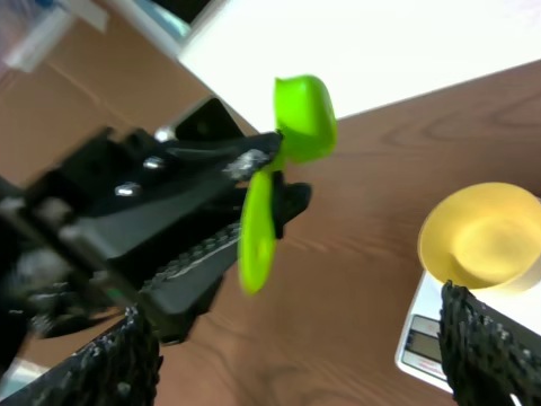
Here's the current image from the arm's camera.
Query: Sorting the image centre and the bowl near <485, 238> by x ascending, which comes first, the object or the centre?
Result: the centre
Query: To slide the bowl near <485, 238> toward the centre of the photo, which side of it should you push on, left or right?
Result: right
